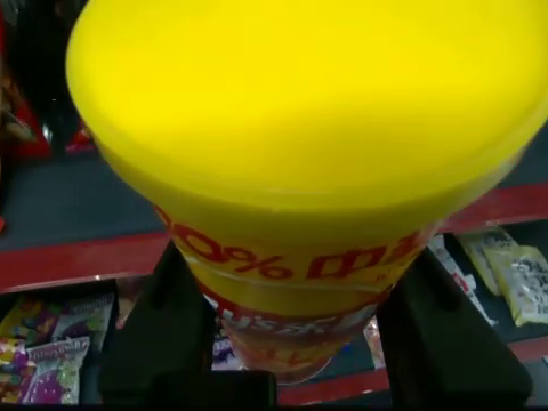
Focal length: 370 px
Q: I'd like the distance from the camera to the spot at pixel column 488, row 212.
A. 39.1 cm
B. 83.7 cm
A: A. 39.1 cm
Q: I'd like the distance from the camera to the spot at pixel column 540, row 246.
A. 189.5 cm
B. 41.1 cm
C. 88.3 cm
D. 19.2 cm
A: C. 88.3 cm
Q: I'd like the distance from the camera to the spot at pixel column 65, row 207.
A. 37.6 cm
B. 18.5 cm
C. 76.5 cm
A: A. 37.6 cm
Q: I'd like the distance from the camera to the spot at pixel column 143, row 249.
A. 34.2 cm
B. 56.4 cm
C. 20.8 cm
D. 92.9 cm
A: A. 34.2 cm
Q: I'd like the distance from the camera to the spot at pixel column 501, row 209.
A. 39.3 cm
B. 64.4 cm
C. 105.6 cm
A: A. 39.3 cm
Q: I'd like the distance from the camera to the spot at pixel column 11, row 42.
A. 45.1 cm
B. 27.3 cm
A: A. 45.1 cm
